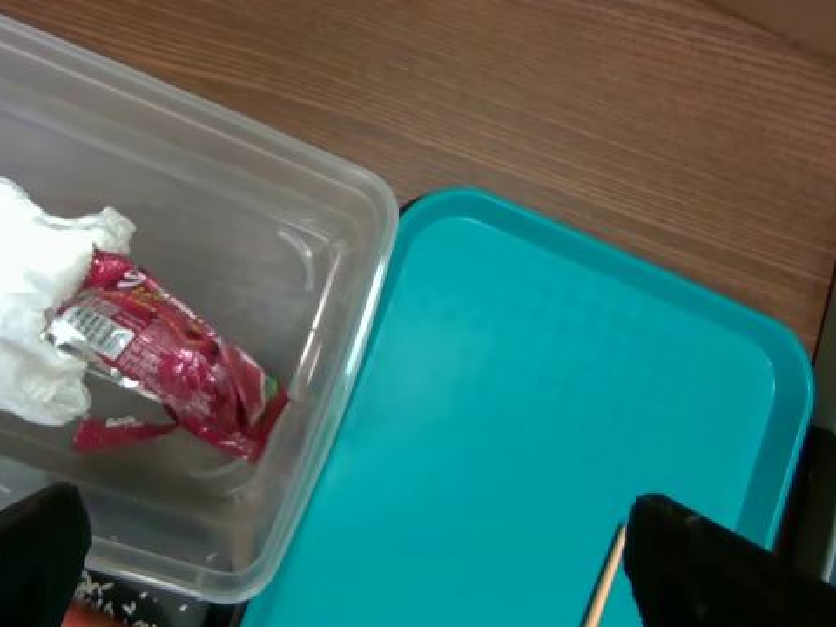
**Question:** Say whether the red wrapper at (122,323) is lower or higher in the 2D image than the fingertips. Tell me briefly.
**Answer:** In the 2D image, the red wrapper at (122,323) appears higher than the fingertips.

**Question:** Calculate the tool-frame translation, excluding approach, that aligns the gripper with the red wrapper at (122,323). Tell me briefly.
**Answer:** Shift 10.4 centimeters left and 4.1 centimeters down.

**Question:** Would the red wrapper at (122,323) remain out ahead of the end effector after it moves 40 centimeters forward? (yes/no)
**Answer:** no

